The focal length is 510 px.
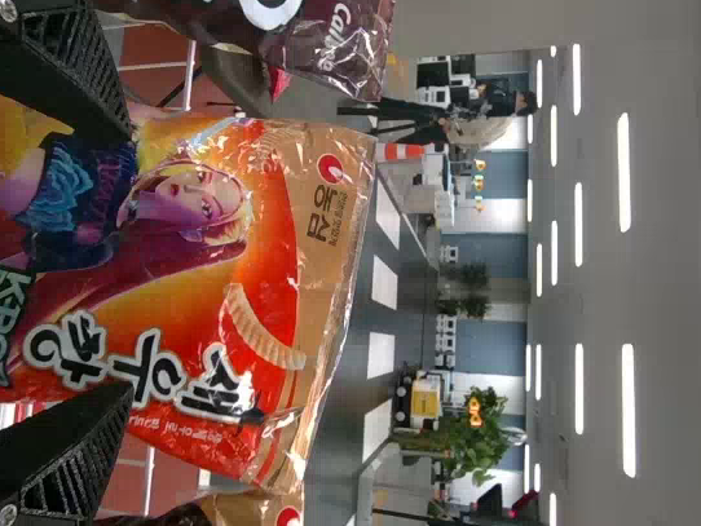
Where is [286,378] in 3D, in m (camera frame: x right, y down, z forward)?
(-0.027, 0.049, 0.215)

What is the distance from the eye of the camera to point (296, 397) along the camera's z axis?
0.217 metres

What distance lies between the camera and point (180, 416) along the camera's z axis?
20.2 cm

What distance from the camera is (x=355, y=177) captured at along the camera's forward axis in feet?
0.788

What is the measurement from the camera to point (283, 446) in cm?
21.6

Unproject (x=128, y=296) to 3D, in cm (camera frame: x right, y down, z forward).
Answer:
(-8.9, 1.3, 20.1)

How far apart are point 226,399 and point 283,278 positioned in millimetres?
55

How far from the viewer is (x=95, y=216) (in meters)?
0.203

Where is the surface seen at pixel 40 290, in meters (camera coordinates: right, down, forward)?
(-0.123, 0.011, 0.198)

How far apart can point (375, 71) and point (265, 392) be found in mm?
173

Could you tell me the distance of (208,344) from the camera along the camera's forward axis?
20.3 cm

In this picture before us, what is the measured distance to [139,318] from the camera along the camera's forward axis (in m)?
0.200

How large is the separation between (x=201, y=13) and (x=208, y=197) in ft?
0.288

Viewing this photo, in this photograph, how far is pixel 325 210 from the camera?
8.97 inches

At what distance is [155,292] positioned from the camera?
20.2 centimetres

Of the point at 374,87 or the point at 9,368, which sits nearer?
the point at 9,368

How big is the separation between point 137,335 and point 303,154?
105 mm

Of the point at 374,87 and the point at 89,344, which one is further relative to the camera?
the point at 374,87

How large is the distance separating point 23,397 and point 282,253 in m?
0.119

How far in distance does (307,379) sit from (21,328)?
116mm

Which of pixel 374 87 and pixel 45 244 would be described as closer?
pixel 45 244
